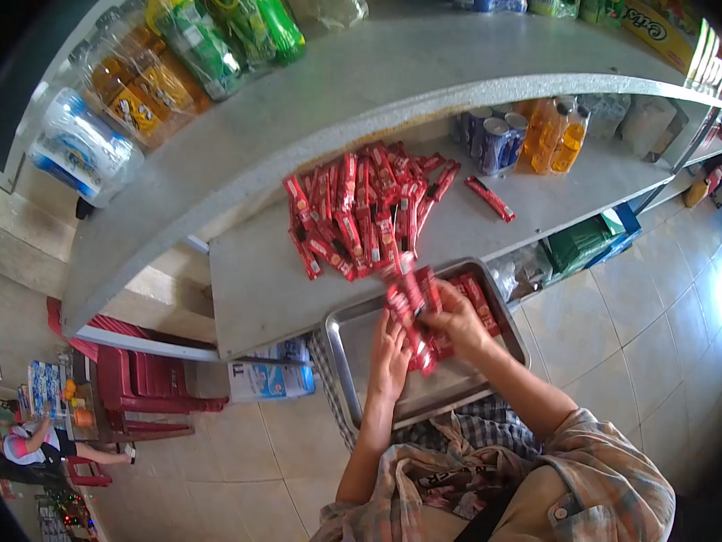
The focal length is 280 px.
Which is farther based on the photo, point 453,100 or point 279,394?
point 279,394

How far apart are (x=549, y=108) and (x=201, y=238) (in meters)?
0.933

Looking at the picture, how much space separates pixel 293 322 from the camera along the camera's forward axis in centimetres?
57.9

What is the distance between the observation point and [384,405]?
0.392 m

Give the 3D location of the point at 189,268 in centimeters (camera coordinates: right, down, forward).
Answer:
(-62.2, -2.1, 86.7)

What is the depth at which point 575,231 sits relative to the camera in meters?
0.646

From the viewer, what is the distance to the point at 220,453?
102.2cm

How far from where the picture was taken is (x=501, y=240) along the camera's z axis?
20.78 inches

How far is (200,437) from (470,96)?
1.640 m

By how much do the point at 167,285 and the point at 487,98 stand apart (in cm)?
95.2

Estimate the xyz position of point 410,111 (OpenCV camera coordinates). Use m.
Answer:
(0.034, -0.115, 0.174)

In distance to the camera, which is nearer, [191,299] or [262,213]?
[262,213]

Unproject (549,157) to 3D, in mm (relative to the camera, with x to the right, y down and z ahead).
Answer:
(420, -267, 483)

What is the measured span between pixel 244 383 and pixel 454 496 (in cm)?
87.3

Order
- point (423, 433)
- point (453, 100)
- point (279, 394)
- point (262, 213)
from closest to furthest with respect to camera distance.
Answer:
point (453, 100), point (423, 433), point (262, 213), point (279, 394)

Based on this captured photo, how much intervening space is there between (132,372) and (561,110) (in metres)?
1.398

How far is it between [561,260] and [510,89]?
820mm

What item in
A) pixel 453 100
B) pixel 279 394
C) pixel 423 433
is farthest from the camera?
pixel 279 394

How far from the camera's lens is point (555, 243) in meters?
0.765

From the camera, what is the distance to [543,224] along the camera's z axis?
507 millimetres

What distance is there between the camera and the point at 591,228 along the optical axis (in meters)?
0.630

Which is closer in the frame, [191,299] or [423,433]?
[423,433]

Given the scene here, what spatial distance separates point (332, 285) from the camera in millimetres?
581
